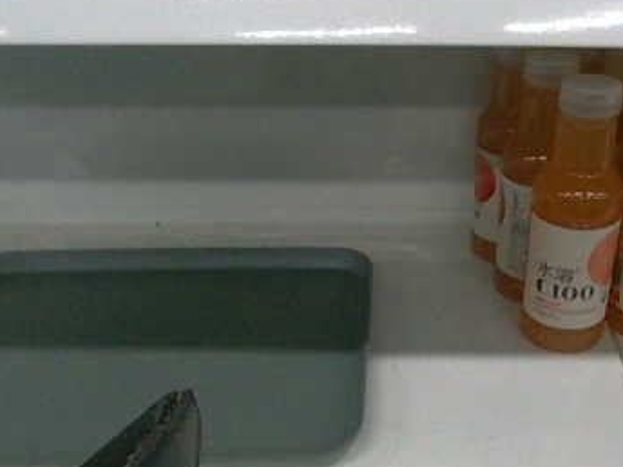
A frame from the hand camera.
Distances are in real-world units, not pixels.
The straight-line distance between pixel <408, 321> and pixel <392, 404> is 100 millimeters.
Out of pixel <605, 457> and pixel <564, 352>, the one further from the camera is pixel <564, 352>.
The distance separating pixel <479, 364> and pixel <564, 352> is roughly 65 millimeters.
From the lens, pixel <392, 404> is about 477 millimeters away.
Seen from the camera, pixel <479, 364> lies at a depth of 508 millimeters.
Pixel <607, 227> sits 466 millimeters from the camera.
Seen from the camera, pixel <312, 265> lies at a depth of 633 millimeters.
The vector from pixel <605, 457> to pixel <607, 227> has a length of 150 millimeters.
